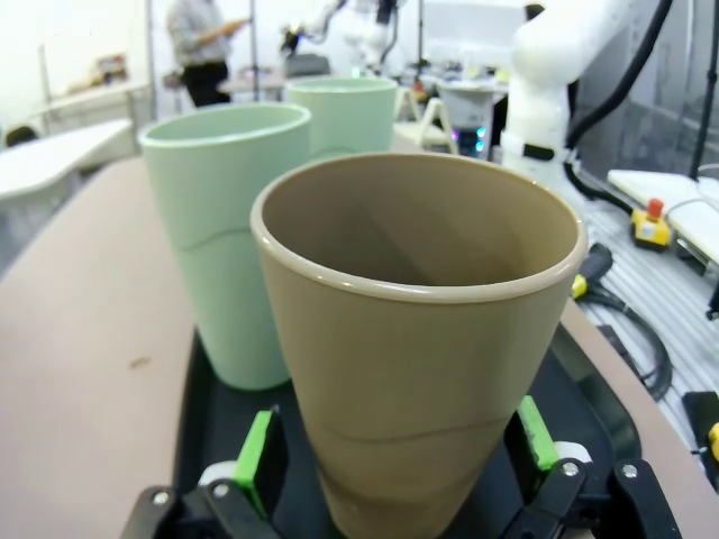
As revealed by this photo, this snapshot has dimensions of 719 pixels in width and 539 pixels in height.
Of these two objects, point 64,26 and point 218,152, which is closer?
point 218,152

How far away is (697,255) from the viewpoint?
2.109 ft

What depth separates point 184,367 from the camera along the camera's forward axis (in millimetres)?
261

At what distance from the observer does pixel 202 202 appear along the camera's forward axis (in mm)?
160

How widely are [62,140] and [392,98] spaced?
126.4 cm

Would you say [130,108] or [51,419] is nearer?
[51,419]

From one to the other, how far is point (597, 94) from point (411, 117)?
2.16m

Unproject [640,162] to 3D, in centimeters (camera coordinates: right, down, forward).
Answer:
(234.5, -94.9, 275.8)

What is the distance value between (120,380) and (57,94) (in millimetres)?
4398

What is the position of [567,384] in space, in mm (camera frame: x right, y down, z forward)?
(140, 73, 244)

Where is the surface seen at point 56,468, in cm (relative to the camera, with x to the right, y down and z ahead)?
(-18.5, 11.8, 17.9)

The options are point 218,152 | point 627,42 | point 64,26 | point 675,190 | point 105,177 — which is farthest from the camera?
point 64,26

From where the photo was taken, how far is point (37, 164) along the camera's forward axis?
80.9cm

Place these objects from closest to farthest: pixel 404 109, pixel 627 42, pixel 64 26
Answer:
1. pixel 404 109
2. pixel 627 42
3. pixel 64 26

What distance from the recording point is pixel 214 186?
0.16 m

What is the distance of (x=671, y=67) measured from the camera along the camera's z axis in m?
2.22

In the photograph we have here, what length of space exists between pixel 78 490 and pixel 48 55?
4.51m

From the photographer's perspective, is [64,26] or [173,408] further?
[64,26]

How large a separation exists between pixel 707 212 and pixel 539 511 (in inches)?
39.87

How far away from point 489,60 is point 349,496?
7.933ft

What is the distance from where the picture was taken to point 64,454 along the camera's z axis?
0.618 ft

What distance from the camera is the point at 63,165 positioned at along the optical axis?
30.12 inches

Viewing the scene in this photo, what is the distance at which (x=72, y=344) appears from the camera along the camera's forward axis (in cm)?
27.1
